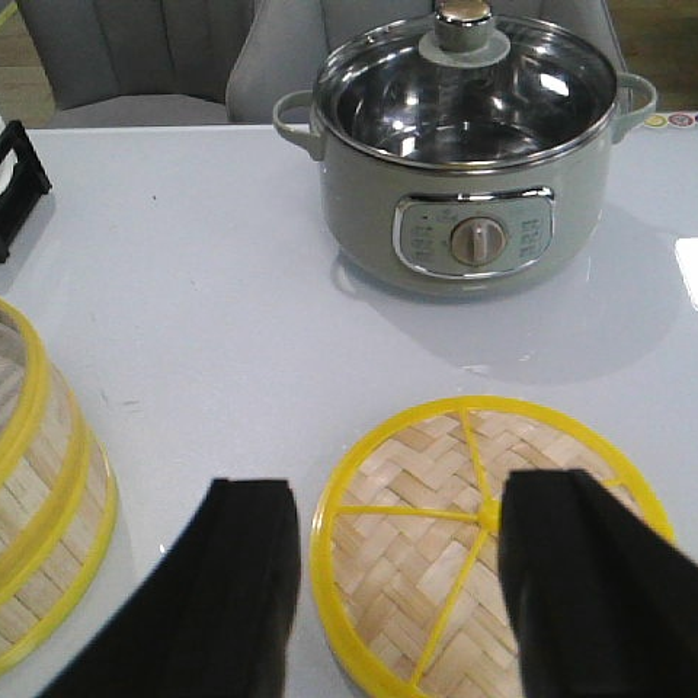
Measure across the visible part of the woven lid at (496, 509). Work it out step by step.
Actual span ≈ 22.1 cm
Opposite edges: (345, 665), (580, 423)
Span in the image = sqrt((580 - 345)^2 + (665 - 423)^2) = 337 px
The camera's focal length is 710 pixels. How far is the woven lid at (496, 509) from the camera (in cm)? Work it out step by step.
Distance = focal length * actual span / span in the image = 710 * 22.1 / 337 = 46.6 cm
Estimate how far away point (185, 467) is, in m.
0.508
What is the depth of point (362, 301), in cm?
61.8
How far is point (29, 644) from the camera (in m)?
0.414
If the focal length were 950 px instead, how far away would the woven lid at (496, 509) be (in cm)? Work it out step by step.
Distance = focal length * actual span / span in the image = 950 * 22.1 / 337 = 62.3 cm
